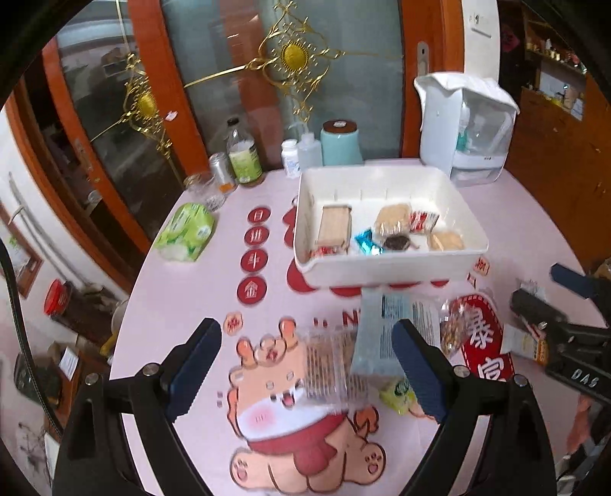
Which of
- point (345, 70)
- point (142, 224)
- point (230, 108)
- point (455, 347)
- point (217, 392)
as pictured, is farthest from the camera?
point (142, 224)

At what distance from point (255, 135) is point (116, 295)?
51.56 inches

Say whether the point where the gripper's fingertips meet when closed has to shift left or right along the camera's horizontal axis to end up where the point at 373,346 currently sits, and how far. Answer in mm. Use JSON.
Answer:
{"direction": "right", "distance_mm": 85}

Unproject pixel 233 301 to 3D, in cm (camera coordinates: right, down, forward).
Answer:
(-12.3, 7.5, 39.5)

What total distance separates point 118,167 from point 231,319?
754 mm

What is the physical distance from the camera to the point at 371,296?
0.338 metres

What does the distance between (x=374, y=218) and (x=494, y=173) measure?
1.484 feet

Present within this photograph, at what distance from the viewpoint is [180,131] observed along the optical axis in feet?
1.753

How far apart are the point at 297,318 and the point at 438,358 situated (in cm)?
29.8

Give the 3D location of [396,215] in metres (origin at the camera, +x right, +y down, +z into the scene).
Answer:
(0.170, -0.079, 0.401)

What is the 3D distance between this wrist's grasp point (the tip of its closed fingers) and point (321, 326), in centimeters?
22.8

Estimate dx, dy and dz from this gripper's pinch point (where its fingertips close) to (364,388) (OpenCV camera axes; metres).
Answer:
(0.074, 0.122, 0.117)

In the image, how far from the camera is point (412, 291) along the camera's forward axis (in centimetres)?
36.0

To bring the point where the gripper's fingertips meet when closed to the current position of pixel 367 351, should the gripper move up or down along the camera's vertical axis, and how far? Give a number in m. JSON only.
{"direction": "down", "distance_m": 0.076}

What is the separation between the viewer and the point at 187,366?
74 mm

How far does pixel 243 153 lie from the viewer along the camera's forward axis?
53.6cm

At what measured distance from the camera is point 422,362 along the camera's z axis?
77 mm

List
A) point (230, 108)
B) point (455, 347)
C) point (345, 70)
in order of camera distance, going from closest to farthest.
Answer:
point (455, 347) → point (345, 70) → point (230, 108)

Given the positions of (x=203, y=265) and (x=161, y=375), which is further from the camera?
(x=203, y=265)

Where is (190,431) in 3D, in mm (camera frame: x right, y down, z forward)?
(-171, 261, 252)

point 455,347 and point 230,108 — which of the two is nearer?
point 455,347

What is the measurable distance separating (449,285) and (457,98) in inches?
15.81

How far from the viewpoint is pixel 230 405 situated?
280 millimetres

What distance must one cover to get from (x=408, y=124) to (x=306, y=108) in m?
0.305

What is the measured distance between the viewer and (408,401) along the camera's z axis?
24.1 cm

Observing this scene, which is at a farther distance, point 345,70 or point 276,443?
point 345,70

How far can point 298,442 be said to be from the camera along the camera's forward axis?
23.9 centimetres
